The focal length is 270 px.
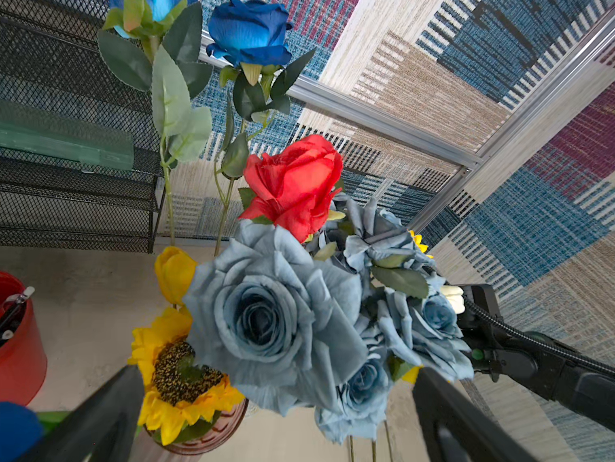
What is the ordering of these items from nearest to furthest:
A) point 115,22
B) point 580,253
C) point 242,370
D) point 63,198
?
point 242,370, point 115,22, point 63,198, point 580,253

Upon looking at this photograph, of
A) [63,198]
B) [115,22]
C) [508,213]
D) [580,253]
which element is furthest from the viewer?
[508,213]

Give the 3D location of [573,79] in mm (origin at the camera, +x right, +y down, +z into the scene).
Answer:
(598, -321, 659)

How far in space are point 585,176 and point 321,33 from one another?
2.095ft

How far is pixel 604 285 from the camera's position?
60.2 centimetres

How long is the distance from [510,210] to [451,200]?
0.154 meters

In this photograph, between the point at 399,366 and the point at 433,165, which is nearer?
the point at 399,366

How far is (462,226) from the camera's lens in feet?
2.745

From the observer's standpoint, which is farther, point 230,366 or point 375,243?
point 375,243

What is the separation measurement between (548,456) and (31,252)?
110.9cm

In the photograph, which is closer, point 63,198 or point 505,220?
point 63,198

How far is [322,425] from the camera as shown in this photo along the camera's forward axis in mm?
197

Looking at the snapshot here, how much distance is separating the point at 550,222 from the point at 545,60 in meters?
0.335

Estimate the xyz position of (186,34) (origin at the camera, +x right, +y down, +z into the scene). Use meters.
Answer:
(-0.094, -0.142, 0.200)

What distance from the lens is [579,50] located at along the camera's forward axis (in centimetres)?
63.4

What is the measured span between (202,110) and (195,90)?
2.7 centimetres

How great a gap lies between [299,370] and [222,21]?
0.223 m

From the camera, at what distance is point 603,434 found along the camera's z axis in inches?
23.17

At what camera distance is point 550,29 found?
57.4cm

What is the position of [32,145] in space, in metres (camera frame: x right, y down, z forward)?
(-0.271, -0.079, 0.245)

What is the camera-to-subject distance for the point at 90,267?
45.4 cm

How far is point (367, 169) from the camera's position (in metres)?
0.697

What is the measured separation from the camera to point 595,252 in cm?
61.4
